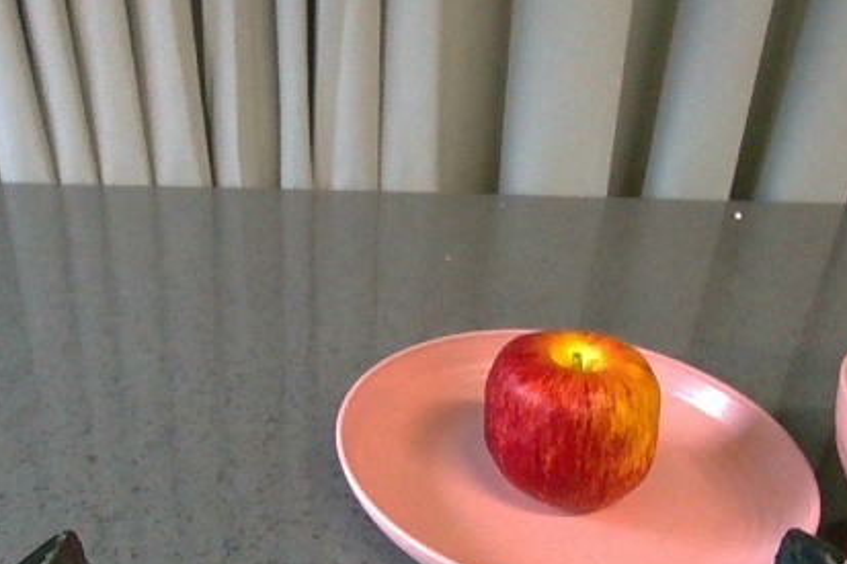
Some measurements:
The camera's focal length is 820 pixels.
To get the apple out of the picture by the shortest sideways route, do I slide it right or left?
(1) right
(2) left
1
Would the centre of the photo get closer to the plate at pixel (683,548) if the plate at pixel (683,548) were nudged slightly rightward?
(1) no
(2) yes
1
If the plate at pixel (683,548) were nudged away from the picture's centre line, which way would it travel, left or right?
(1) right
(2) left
1
